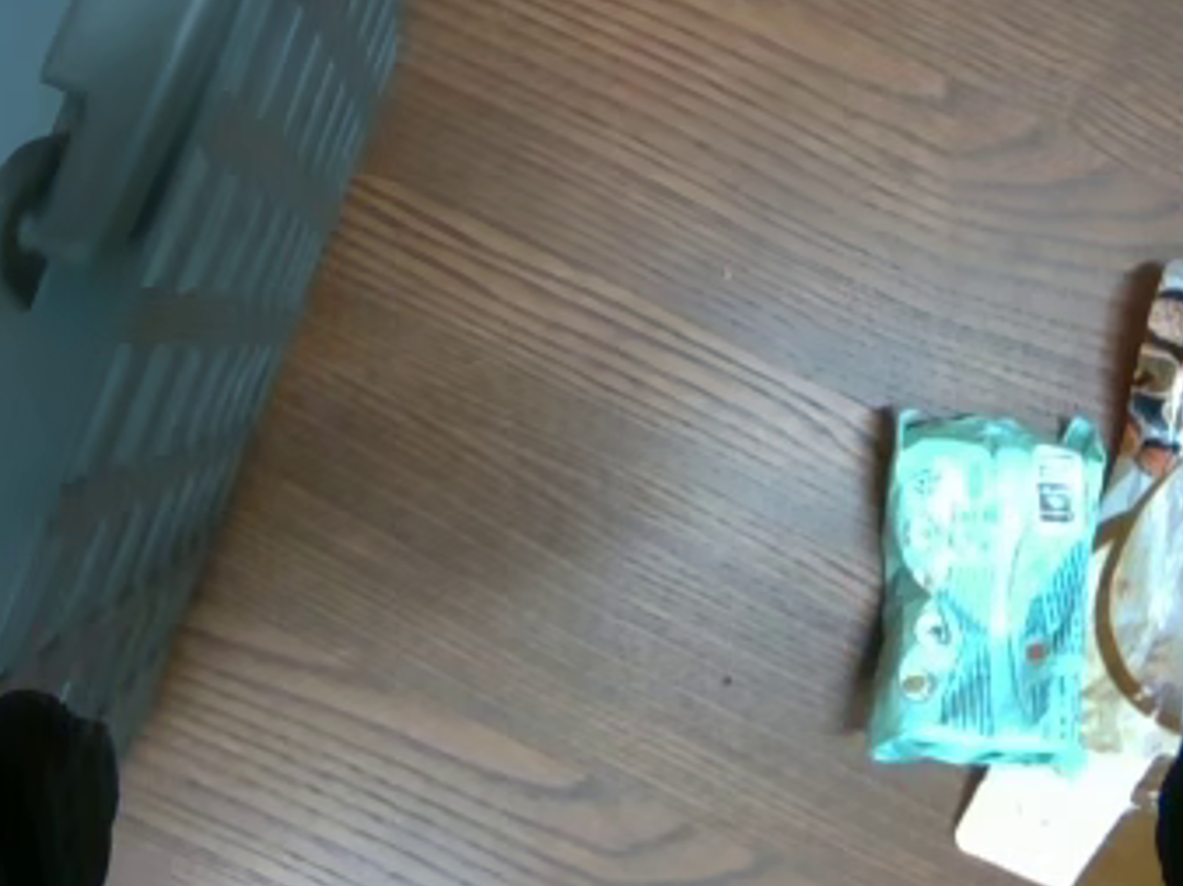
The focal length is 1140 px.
1. Compute the real length of the teal packet.
1. 115 millimeters
2. 192 millimeters
1
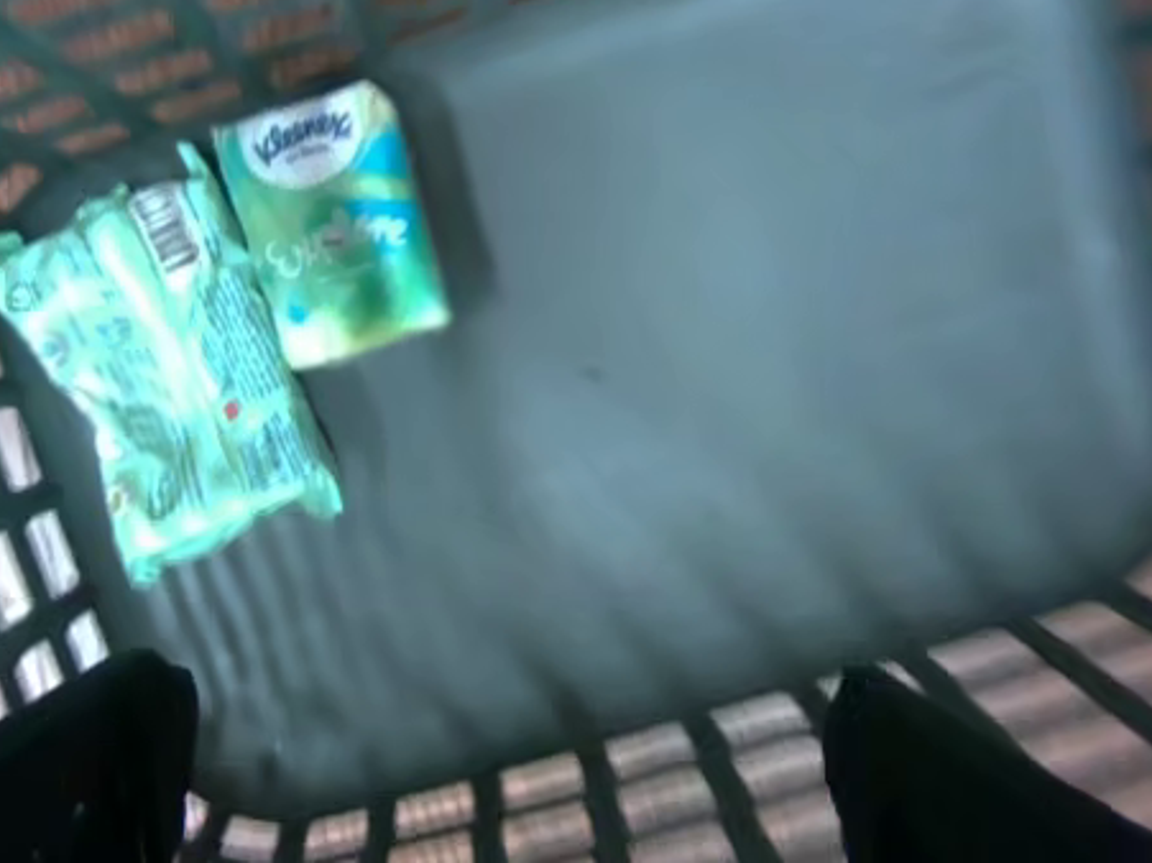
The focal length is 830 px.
2. Compute the real length of the packet at x=312, y=159.
1. 35 millimeters
2. 73 millimeters
3. 17 millimeters
2
